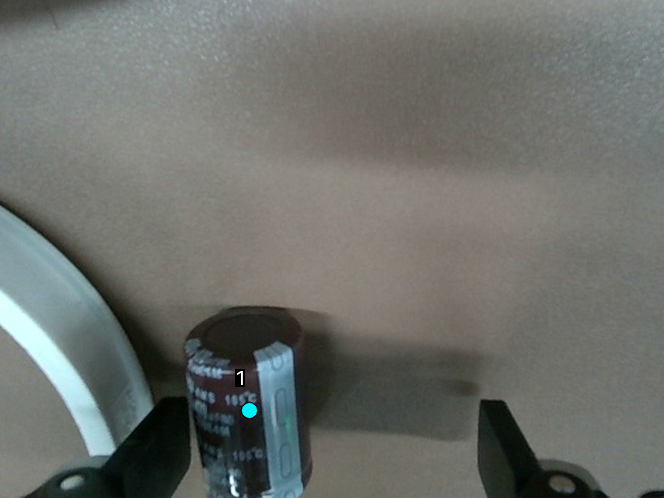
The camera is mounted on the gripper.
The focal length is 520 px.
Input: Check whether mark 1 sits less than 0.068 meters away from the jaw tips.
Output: Yes
